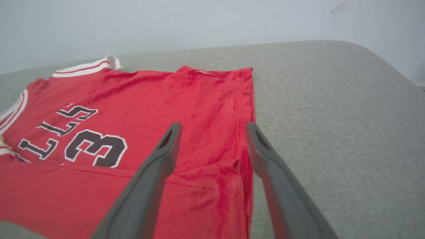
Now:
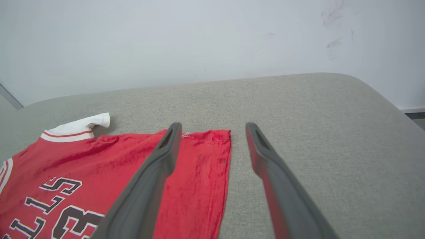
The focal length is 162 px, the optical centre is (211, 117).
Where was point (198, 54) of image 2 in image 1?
[184, 17]
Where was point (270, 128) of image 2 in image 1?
[267, 99]
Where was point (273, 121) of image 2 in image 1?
[271, 90]
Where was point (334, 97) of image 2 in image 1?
[341, 65]
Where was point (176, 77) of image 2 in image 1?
[158, 45]
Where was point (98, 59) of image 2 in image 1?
[66, 23]
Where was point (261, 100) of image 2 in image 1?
[256, 67]
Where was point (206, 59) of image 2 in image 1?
[193, 23]
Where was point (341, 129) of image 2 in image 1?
[352, 100]
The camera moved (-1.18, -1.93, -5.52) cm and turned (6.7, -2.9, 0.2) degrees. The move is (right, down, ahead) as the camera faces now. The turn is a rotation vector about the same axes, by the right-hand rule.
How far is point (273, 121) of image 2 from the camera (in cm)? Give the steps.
In image 1: (271, 90)
Lens distortion: small
With the camera's turn undone = (271, 90) rotated by (-6.7, 2.9, -0.2) degrees = (280, 109)
Parallax in y = 109 - 121 = -12 px
Pixels from centre = 109 - 117 = -8 px
Depth = (focal length × move down - pixels from centre × move ahead) / parallax = (162 × (-1.93) - (-8) × (-5.52)) / (-12) = (-312.66 - 44.16) / (-12) = -356.82 / (-12) = 29.7 cm
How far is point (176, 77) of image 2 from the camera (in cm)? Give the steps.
In image 1: (158, 45)
Lens distortion: small
With the camera's turn undone = (158, 45) rotated by (-6.7, 2.9, -0.2) degrees = (169, 68)
Parallax in y = 68 - 77 = -9 px, too small to triangulate
Depth ≈ 64.0 cm
